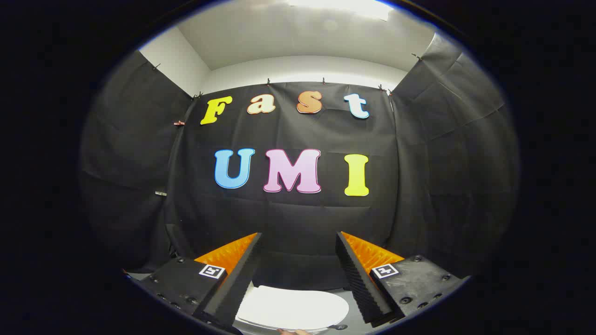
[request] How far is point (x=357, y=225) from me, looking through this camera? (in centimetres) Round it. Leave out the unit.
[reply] 92
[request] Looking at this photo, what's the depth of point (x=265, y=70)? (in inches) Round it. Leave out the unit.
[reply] 62
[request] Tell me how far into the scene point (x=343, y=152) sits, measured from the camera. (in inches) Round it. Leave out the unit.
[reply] 41
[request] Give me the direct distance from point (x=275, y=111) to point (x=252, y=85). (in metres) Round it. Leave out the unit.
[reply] 0.54
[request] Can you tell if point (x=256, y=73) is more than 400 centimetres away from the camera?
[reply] No.
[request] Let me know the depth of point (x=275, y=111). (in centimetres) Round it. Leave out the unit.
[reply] 113
